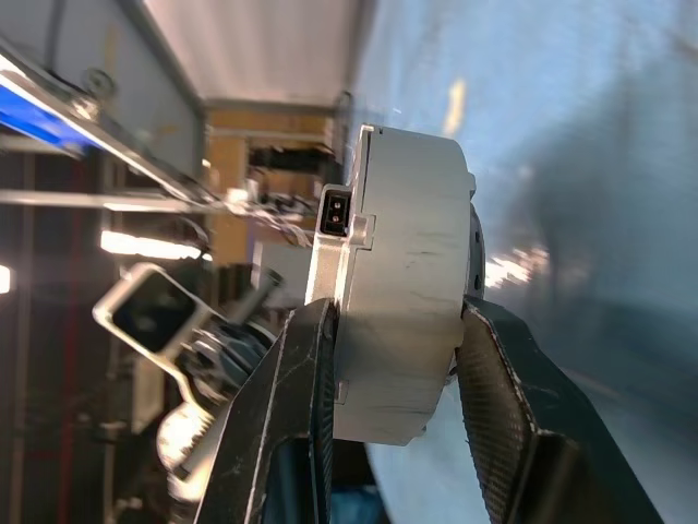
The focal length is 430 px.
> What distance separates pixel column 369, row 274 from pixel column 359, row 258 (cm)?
About 0.4 cm.
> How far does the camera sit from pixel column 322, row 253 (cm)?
The depth is 10.7 cm.
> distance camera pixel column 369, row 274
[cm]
Roughly 9.1 cm from the viewpoint.
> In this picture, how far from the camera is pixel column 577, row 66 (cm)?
Estimated at 12.3 cm.
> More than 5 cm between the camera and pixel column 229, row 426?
Yes
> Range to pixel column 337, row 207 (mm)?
I'd estimate 114 mm.
